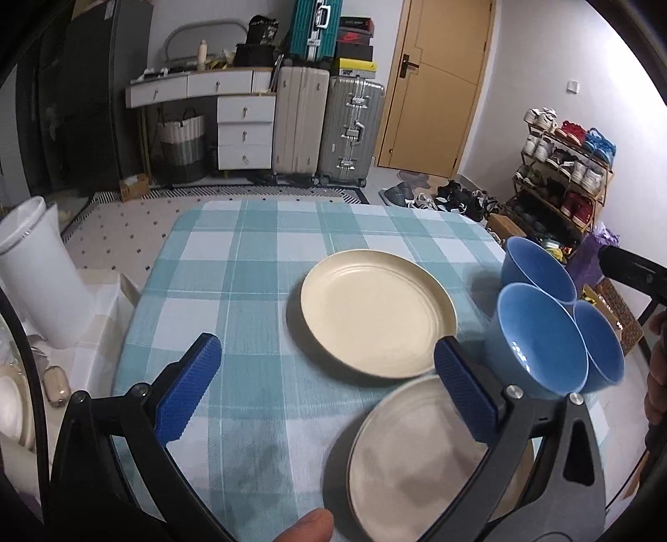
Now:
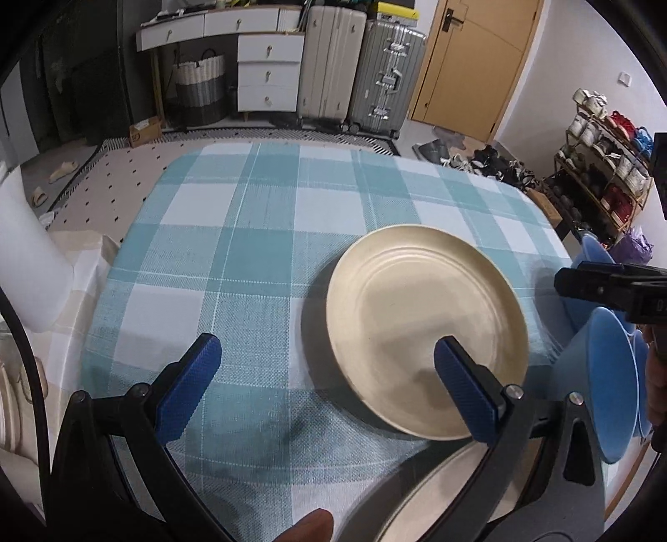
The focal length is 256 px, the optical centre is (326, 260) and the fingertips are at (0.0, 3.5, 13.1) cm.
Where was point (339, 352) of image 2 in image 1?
[314, 331]
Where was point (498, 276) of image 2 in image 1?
[431, 279]
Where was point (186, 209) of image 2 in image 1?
[197, 249]
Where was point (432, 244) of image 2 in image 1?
[378, 262]
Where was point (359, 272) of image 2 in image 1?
[323, 281]
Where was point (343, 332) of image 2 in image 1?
[314, 319]
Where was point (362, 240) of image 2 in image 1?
[324, 261]
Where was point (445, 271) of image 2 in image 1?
[389, 279]
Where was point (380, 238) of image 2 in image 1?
[337, 259]
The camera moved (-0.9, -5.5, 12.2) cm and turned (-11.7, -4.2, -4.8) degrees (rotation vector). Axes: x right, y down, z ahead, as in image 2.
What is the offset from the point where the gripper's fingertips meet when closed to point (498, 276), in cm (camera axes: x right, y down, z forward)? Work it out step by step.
In image 1: (431, 279)
Lens distortion: too large to triangulate
Depth by eye ≈ 25.4 cm
Right of the camera ≈ 20.5 cm
Down from the camera ≈ 1.9 cm
Offset = (right, down, depth) − fingertips = (20.5, 1.9, 25.4) − (0.0, 3.5, 13.1) = (20.5, -1.6, 12.3) cm
Is that point where the fingertips would close? no
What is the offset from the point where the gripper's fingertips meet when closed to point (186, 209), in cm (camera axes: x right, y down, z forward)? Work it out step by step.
In image 1: (197, 249)
Lens distortion: too large to triangulate
Depth by eye ≈ 28.8 cm
Right of the camera ≈ -17.9 cm
Down from the camera ≈ -6.5 cm
Offset = (right, down, depth) − fingertips = (-17.9, -6.5, 28.8) − (0.0, 3.5, 13.1) = (-17.9, -10.0, 15.7) cm
Is that point where the fingertips would close? no
